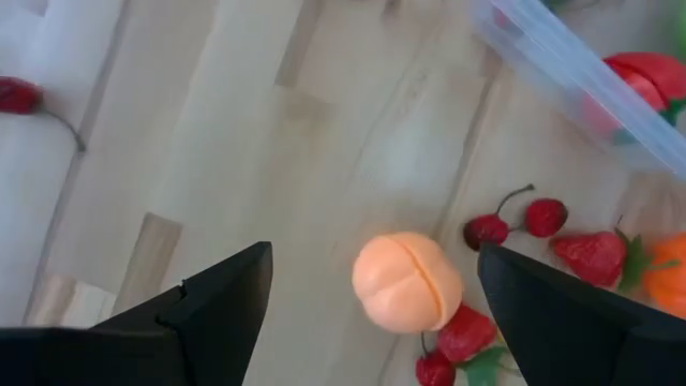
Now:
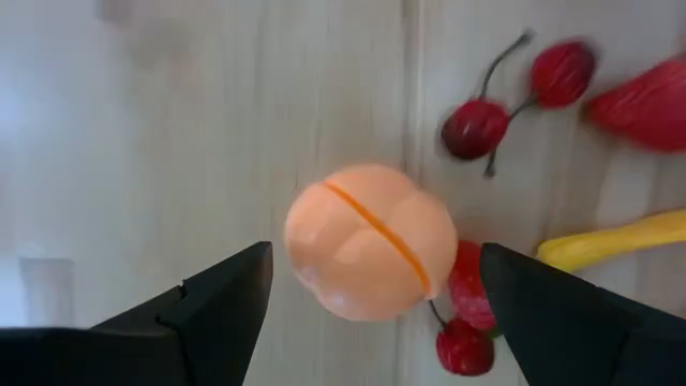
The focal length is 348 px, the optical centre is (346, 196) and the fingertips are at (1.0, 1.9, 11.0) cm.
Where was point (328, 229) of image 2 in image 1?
[389, 269]
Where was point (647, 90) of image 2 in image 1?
[589, 244]
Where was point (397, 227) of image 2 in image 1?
[433, 279]
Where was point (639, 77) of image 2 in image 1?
[586, 235]
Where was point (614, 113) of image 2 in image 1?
[568, 251]
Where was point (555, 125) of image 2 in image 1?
[533, 247]
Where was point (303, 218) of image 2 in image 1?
[372, 256]
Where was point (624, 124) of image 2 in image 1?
[572, 259]
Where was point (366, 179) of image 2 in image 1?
[420, 245]
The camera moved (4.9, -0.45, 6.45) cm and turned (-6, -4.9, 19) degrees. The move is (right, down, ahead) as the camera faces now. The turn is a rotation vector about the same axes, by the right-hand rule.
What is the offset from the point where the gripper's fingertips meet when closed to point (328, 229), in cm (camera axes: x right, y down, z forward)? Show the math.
Match in image 1: (389, 269)
Lens distortion: small
Corrected for the turn = (389, 269) rotated by (6, 4.9, -19) degrees = (434, 210)
Shift in x = 434 - 328 = 106 px
Pixels from centre = 434 - 346 = 88 px
Depth = (focal length × move right - pixels from centre × move ahead) / shift = (348 × 4.9 - 88 × 6.45) / 106 = (1705.2 - 567.6) / 106 = 1137.6 / 106 = 10.7 cm
Right of the camera = (x - centre x) × depth / focal length = (328 - 346) × 10.7 / 348 = -0.6 cm
Down from the camera = (y - centre y) × depth / focal length = (229 - 196) × 10.7 / 348 = 1.0 cm
From the fingertips = (right, down, depth) - fingertips = (-0.6, 1.0, 10.7) - (1.0, 1.9, 11.0) = (-1.6, -0.9, -0.3) cm
Would closing now pinch that exact spot? yes
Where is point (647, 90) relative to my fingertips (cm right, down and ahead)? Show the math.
Match in image 1: (589, 244)
Lens distortion: small
Corrected for the turn = (589, 244) rotated by (6, 4.9, -19) degrees = (633, 118)
Shift in y = 118 - 90 = 28 px
Pixels from centre = 118 - 196 = -78 px
Depth = (focal length × move down - pixels from centre × move ahead) / shift = (348 × (-0.45) - (-78) × 6.45) / 28 = (-156.6 - (-503.1)) / 28 = 346.5 / 28 = 12.4 cm
Right of the camera ≈ 10.9 cm
Down from the camera ≈ -3.8 cm
From the fingertips = (right, down, depth) - fingertips = (10.9, -3.8, 12.4) - (1.0, 1.9, 11.0) = (9.9, -5.7, 1.4) cm
Would closing now pinch that exact spot? no
